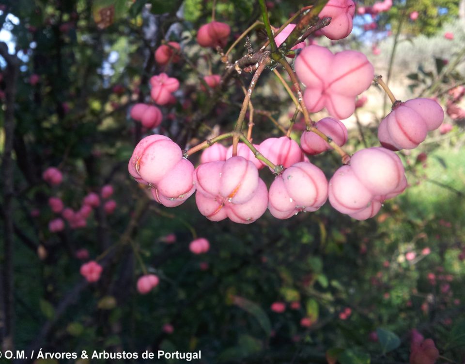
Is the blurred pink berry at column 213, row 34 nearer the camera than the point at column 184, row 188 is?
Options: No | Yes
No
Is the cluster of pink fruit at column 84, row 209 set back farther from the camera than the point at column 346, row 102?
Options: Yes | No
Yes
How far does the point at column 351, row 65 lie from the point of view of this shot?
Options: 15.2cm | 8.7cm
15.2cm
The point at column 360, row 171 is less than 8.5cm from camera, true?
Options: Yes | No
No
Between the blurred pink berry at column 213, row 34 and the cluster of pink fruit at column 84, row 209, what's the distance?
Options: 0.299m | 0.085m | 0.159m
0.159m
